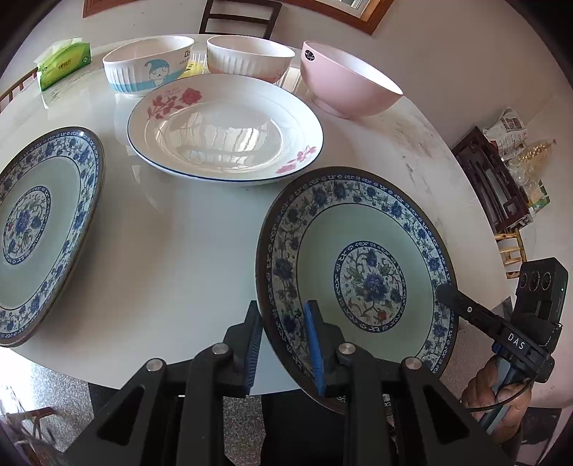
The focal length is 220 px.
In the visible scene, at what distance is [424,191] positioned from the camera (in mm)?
297

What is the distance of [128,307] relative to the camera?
0.393 feet

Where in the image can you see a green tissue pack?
(64, 62)

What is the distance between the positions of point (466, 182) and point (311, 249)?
1.928 feet

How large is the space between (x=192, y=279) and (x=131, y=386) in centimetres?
9.7

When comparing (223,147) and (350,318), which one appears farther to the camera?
(223,147)

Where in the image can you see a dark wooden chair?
(240, 15)

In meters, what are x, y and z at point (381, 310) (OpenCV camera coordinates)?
(0.084, 0.054, 0.169)

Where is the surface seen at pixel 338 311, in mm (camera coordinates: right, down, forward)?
(42, 47, 156)

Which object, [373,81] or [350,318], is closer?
[350,318]

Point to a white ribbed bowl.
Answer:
(250, 57)

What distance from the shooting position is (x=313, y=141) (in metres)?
0.194

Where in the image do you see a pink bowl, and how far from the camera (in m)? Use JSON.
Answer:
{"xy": [343, 79], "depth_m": 0.205}

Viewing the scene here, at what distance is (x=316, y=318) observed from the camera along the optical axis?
10.1 cm

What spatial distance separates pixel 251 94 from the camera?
0.223 m

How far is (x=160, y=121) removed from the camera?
17.5 cm

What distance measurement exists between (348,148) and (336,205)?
5.32 inches

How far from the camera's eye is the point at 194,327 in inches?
5.17

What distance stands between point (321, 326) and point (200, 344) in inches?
3.28

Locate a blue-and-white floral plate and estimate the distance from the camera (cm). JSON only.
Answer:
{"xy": [362, 272], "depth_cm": 17.8}

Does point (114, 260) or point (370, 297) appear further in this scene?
point (370, 297)

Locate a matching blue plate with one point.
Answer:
[39,229]

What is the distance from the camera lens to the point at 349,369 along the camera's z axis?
6.8cm
